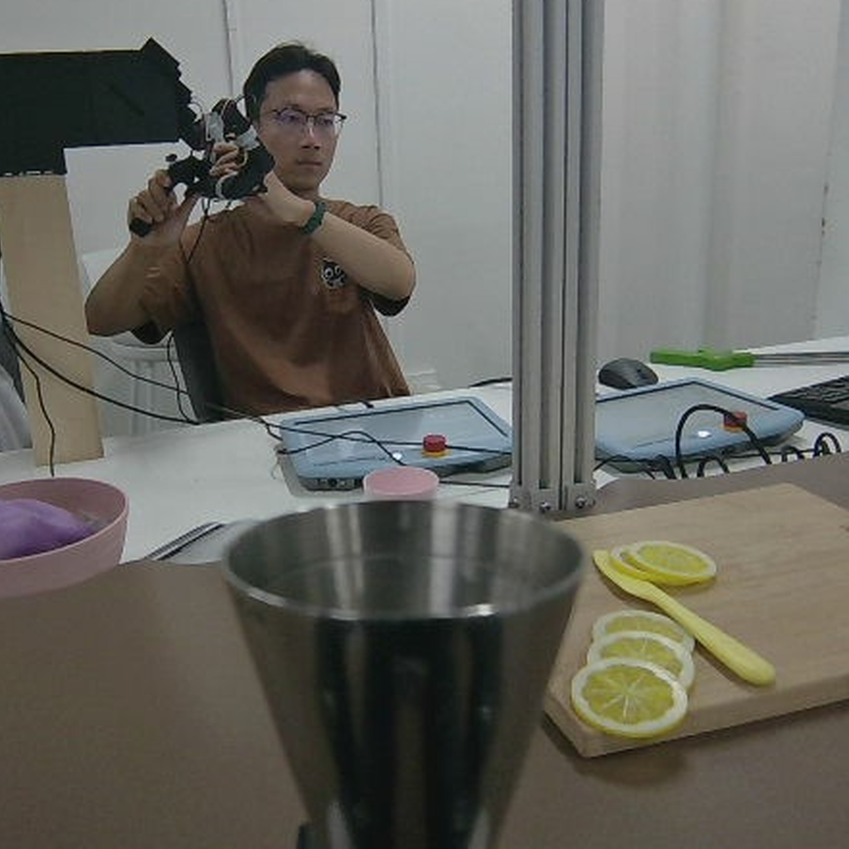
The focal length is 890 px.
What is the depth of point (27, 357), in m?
1.191
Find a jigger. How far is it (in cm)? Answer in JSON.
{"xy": [403, 622], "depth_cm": 9.6}
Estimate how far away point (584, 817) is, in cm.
42.4
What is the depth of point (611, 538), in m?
0.660
